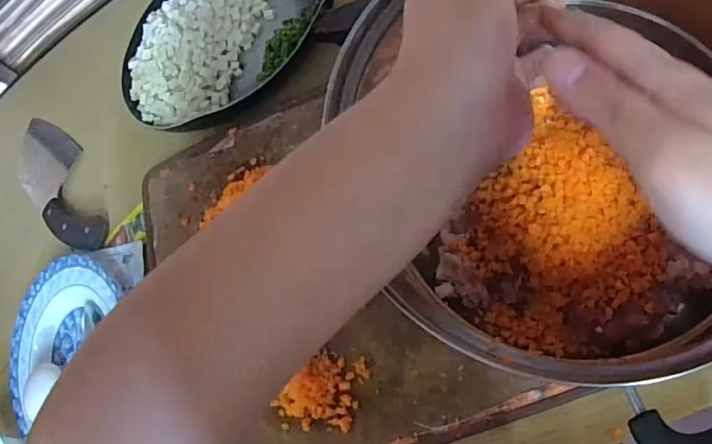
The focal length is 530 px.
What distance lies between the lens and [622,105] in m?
0.151

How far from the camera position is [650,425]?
0.180 meters

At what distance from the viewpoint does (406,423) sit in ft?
1.137

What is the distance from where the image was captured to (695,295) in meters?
0.307

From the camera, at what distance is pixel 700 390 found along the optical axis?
0.292 meters

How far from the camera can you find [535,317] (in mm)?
324

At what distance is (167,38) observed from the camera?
47.8 cm

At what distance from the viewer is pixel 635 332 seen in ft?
0.969
